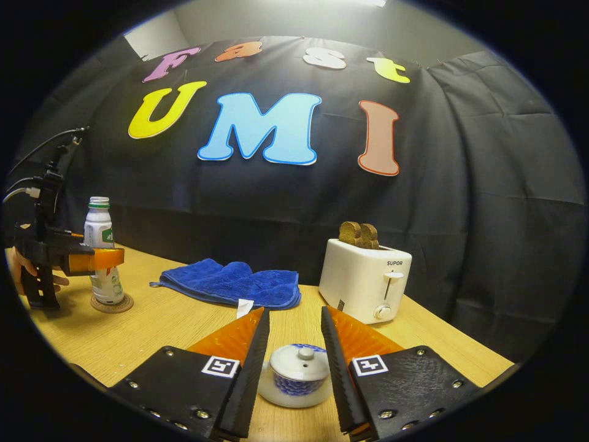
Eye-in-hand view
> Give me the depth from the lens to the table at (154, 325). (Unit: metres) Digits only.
0.201
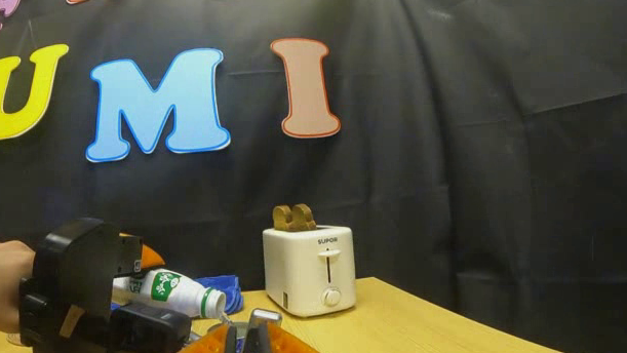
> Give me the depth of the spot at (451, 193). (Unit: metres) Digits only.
0.717
